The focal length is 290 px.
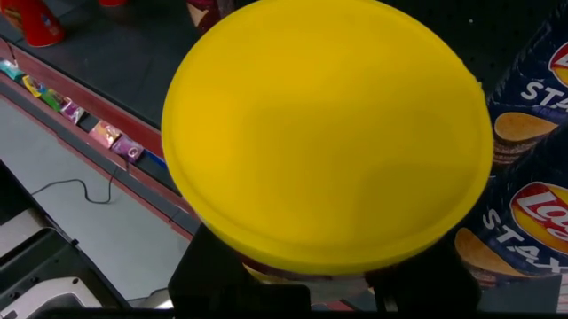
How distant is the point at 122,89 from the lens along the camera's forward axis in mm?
477

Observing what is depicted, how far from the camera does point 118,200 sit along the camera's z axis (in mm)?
1403

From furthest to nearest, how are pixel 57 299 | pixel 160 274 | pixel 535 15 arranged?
pixel 160 274
pixel 57 299
pixel 535 15

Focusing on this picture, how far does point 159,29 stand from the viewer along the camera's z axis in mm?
556

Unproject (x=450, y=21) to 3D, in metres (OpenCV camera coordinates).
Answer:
(0.220, -0.182, 0.386)

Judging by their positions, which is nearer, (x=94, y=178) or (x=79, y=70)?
(x=79, y=70)

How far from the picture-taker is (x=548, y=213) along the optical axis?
14.9cm

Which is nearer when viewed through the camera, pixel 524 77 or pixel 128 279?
pixel 524 77

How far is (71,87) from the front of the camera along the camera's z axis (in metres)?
0.50

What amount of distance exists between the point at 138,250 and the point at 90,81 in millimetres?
992

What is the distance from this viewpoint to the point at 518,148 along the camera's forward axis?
0.960 feet

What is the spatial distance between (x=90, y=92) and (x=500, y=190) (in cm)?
54.6

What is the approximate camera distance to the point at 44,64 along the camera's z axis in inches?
20.50

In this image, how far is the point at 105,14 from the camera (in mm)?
591

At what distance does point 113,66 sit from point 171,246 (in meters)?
0.94

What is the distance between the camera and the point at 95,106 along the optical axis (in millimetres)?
481

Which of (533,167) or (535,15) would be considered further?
(535,15)

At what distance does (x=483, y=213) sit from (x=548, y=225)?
0.04m

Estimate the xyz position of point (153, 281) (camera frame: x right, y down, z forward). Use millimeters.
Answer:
(-528, 499, 1214)

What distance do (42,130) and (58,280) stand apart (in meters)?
1.62

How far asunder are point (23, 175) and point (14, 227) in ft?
4.66

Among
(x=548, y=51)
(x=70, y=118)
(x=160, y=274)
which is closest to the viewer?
(x=548, y=51)

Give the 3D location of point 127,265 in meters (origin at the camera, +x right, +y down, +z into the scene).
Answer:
(-0.660, 0.449, 1.258)
